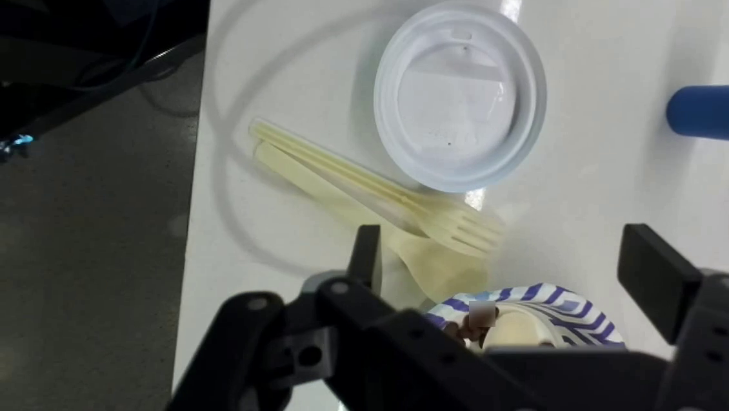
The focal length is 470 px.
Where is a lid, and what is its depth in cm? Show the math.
Position in the image: (460, 77)
Edges: (427, 186), (490, 10)
Size in pixels = sqrt((490 - 427)^2 + (186 - 10)^2) = 187 px
Real size ≈ 10.0 cm
Depth = focal length * real size / size in pixels = 470 * 10.0 / 187 = 25.1 cm
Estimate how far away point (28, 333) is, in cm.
109.3
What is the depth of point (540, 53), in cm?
26.3
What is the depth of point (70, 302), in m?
1.10
